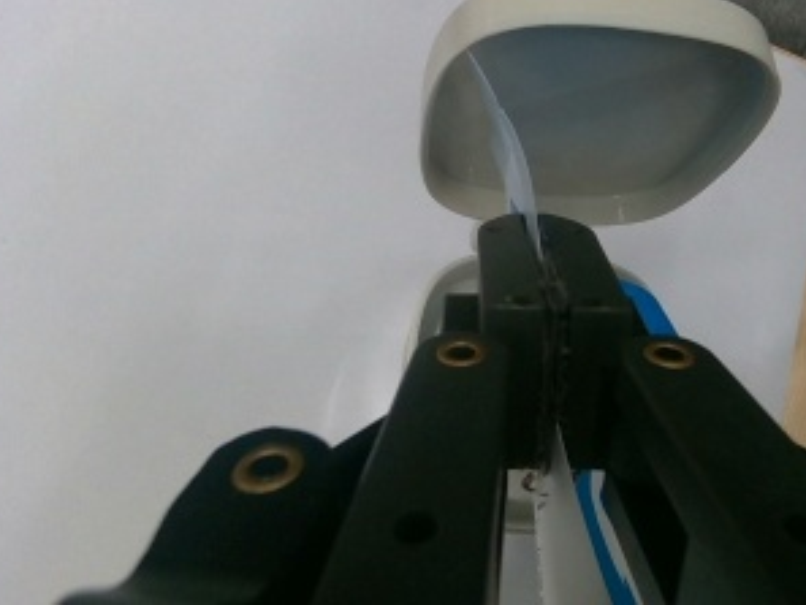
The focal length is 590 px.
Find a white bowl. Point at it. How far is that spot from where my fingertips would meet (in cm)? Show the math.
Where the fingertips would meet: at (543, 289), depth: about 11.2 cm
White bowl: at (601, 104), depth: about 13.3 cm
Ahead = object depth - fingertip depth = 13.3 - 11.2 = 2.1 cm
Right of the fingertips: about 1.5 cm
Down from the fingertips: about -4.1 cm
Total distance = sqrt(ahead^2 + right^2 + down^2) = sqrt(2.1^2 + 1.5^2 + (-4.1)^2) = 4.8 cm
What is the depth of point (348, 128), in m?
0.29
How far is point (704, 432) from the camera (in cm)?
6.5
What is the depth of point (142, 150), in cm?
26.9
